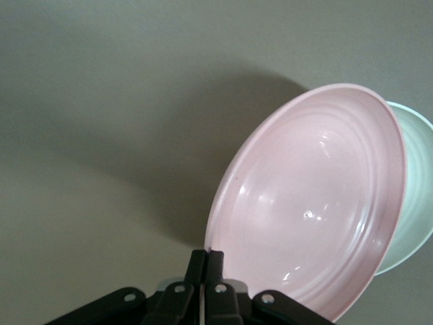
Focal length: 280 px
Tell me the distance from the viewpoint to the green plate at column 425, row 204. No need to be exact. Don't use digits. Twenty-nine centimetres.
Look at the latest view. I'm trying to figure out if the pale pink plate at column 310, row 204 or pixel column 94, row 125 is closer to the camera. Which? The pale pink plate at column 310, row 204.
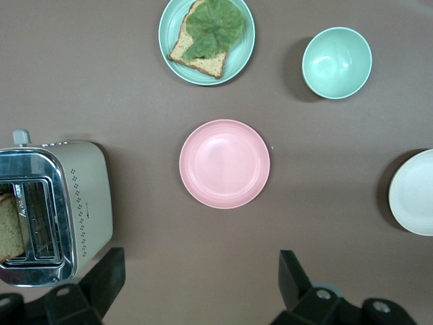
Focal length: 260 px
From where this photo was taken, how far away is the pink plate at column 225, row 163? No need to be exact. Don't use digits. Sixty centimetres.
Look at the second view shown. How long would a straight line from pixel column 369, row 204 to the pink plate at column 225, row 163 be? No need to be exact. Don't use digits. Thirty-five centimetres.
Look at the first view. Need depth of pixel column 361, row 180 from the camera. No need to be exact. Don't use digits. Twenty centimetres.
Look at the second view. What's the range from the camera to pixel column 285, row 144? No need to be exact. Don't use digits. Fifty-nine centimetres.
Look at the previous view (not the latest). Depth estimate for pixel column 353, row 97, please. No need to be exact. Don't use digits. Seventeen centimetres.
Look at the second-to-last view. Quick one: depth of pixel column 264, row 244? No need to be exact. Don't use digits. Twenty centimetres.
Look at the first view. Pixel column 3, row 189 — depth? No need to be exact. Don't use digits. Twenty-nine centimetres.
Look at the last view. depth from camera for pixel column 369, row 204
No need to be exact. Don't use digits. Sixty centimetres.
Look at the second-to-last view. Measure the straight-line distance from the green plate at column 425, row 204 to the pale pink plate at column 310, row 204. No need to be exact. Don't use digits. Nineteen centimetres.
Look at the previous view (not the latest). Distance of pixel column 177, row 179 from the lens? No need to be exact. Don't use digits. Twenty-nine centimetres.
